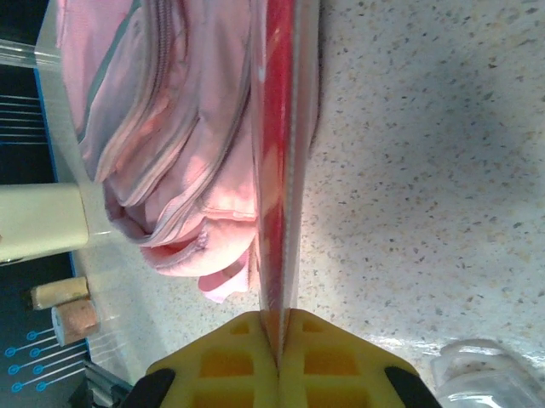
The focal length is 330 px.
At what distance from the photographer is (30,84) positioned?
2.568 ft

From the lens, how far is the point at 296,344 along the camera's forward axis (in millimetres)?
72

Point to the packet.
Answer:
(279,170)

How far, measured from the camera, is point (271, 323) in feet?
0.262

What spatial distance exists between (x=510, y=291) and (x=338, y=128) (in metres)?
0.124

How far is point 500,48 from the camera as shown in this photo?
0.469 ft

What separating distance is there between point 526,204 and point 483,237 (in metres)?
0.023

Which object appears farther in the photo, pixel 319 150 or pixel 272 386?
pixel 319 150

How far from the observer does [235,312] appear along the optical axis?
30.7 cm

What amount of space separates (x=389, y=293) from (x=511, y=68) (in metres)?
0.127

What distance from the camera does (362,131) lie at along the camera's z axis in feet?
0.639

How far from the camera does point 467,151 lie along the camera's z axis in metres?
0.157

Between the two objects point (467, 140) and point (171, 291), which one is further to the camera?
point (171, 291)

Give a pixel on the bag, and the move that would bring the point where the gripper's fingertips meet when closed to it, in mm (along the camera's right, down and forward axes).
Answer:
(170, 127), offset (-65, -83, 111)

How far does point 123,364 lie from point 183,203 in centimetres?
49.1

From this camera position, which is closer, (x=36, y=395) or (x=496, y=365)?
(x=496, y=365)

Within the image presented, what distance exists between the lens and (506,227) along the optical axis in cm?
14.9

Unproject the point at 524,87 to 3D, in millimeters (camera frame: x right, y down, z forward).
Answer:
(106, -50, 139)

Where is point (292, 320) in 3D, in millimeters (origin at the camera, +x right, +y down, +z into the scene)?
(5, 28, 82)
